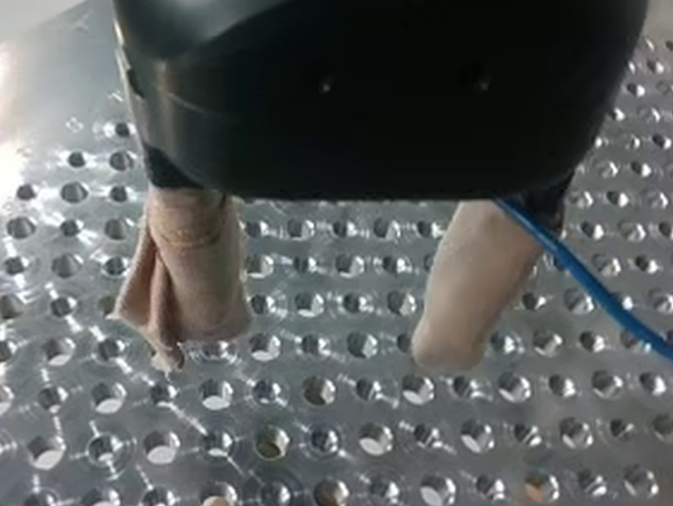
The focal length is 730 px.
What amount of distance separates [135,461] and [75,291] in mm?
55

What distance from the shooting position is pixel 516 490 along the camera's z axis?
193 mm

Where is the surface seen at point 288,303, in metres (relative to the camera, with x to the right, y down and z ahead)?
(-0.014, 0.015, 0.216)

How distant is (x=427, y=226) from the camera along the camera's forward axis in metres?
0.243

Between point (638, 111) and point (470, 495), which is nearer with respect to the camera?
point (470, 495)

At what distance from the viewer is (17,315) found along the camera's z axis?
0.199m

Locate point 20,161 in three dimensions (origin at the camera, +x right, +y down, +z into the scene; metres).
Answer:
(-0.102, -0.029, 0.231)

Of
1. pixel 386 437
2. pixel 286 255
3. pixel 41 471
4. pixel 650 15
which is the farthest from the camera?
pixel 650 15

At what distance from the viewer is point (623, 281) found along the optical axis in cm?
24.1

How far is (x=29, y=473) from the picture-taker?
6.87 inches

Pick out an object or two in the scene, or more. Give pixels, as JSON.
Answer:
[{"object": "cable", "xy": [619, 312]}]

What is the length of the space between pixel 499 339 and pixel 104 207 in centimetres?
12.8

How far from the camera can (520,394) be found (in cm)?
21.1

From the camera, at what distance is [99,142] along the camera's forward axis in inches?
9.51

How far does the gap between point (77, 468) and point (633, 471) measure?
147mm

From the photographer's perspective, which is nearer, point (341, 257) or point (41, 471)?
point (41, 471)

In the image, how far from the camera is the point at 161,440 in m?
0.185

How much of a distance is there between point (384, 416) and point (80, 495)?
0.081 m
